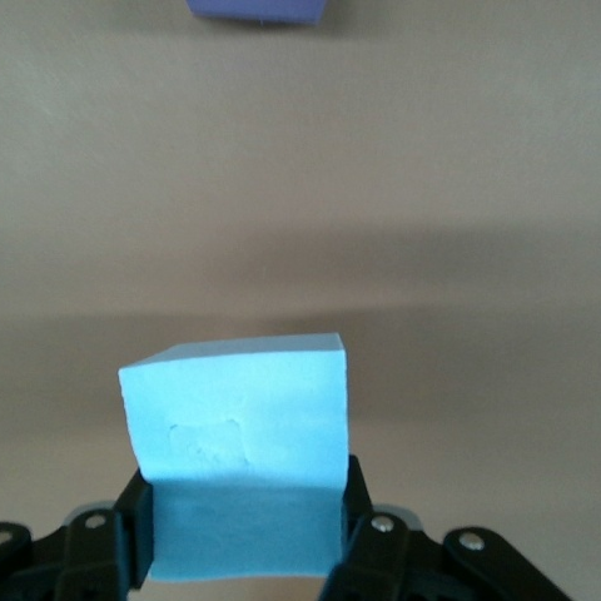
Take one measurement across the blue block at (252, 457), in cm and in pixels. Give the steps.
True size ≈ 5.7 cm
Edge pixels: (137, 462), (346, 453)
Size in pixels = √((346 − 137)² + (462 − 453)²) = 209 px
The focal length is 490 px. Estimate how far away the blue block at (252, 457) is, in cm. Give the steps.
Distance from the camera = focal length × true size ÷ size in pixels = 490 × 5.7 ÷ 209 = 13.4 cm
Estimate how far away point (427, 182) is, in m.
0.248
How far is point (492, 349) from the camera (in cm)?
27.3
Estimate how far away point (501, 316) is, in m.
0.269
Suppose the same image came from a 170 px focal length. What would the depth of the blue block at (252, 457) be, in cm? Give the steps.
Distance from the camera = focal length × true size ÷ size in pixels = 170 × 5.7 ÷ 209 = 4.6 cm
